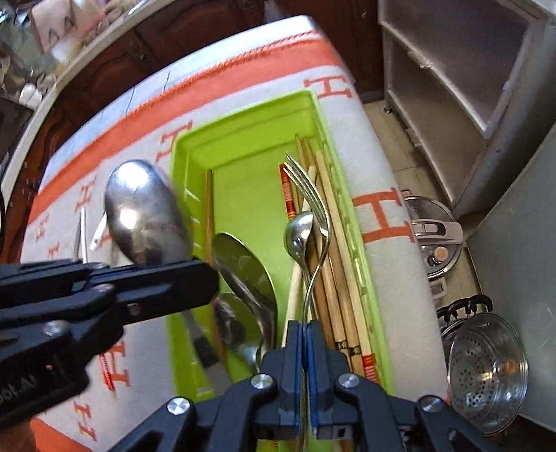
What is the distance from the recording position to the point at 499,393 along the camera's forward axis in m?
0.372

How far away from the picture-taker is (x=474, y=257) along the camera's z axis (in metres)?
0.612

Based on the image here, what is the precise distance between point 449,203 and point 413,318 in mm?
703

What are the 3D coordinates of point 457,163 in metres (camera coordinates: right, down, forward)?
(0.471, -0.184, 0.588)

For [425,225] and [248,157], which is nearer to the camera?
[248,157]

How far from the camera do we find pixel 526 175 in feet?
1.066

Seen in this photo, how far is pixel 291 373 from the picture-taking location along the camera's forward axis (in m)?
0.079

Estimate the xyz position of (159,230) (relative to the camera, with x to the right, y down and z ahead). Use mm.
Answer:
(-49, 1, 103)

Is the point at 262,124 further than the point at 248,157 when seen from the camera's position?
No

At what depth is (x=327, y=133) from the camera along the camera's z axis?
0.157 meters

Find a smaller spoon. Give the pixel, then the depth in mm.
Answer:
[300, 230], 165 mm

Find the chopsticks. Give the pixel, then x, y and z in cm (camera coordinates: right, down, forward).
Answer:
[337,263], at (3.7, 2.3, 16.3)

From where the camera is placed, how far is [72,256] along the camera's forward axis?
0.921ft

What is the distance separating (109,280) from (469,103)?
63.4 centimetres

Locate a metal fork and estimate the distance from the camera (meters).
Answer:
[323, 220], 0.159 meters

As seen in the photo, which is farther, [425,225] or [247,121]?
[425,225]

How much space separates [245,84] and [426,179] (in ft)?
2.543

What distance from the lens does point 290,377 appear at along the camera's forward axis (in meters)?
0.078

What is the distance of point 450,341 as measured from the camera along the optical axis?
426 mm

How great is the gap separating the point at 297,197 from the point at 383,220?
0.062m
